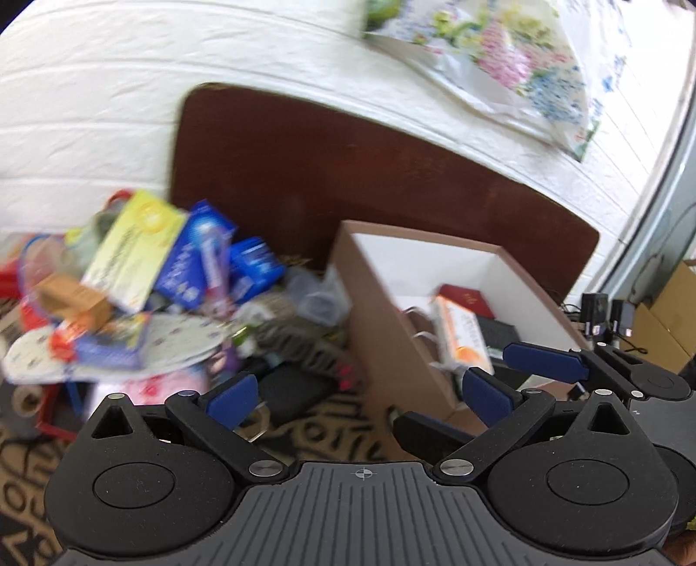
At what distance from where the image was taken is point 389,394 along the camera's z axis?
294mm

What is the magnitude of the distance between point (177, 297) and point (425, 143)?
358 millimetres

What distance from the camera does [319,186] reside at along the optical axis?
0.397 meters

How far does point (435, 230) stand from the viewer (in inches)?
19.39

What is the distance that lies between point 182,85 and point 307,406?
0.382 metres

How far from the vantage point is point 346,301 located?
1.234 ft

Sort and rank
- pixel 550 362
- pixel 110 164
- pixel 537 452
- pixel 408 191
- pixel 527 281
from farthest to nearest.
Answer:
pixel 527 281, pixel 408 191, pixel 110 164, pixel 550 362, pixel 537 452

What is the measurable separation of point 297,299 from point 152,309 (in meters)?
0.160

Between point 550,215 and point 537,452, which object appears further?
point 550,215

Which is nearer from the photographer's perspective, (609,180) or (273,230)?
(273,230)

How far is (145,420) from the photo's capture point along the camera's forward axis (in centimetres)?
7.7

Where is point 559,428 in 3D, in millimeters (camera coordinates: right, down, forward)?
(58, 39, 77)

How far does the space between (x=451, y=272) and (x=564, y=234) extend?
0.305m

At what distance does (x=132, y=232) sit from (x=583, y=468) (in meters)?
0.360

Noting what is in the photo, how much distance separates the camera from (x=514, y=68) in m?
0.325

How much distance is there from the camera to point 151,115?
0.920 feet

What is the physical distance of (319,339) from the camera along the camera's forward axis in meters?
0.315

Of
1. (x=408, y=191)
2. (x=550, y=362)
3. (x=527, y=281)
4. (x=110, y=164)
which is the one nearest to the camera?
(x=550, y=362)

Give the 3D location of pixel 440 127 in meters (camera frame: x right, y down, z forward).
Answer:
(0.113, -0.239, 0.411)

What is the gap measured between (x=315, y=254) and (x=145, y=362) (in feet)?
0.939

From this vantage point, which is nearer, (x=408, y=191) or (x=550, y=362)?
(x=550, y=362)

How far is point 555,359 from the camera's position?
6.83 inches

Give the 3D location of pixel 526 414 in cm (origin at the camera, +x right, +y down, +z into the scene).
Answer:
(4.6, 3.3, 7.8)
